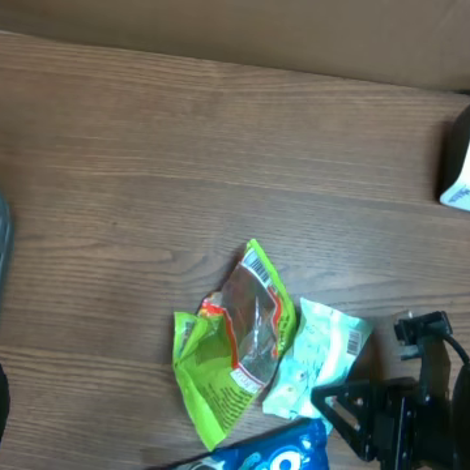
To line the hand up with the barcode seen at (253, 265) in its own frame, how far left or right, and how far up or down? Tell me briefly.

Move the gripper 0.028m right and 0.142m down.

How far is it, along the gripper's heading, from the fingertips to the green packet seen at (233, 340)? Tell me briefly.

Approximately 0.251m.

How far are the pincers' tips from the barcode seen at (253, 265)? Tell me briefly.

I'd put it at 0.334m.

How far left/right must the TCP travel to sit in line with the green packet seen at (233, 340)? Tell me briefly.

It's 0.007m right.

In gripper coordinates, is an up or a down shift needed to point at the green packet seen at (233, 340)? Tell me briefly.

Go down.

